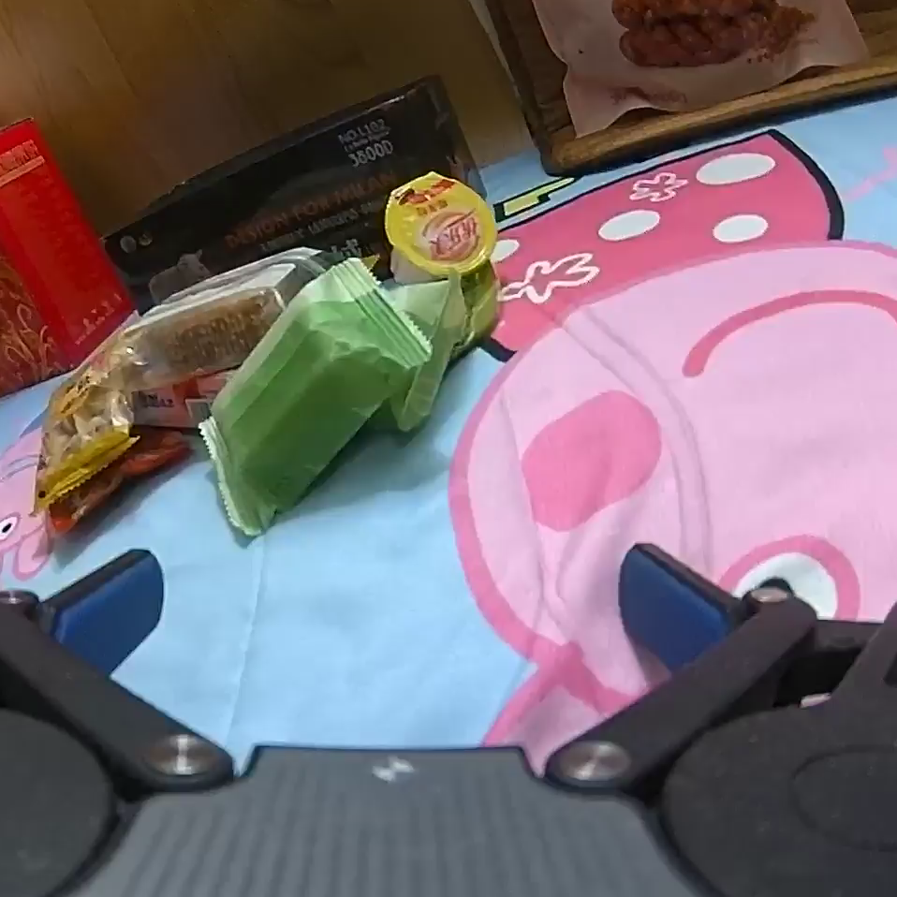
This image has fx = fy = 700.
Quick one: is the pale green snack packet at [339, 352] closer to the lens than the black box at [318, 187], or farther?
Closer
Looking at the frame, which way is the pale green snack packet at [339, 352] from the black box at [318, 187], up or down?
Down
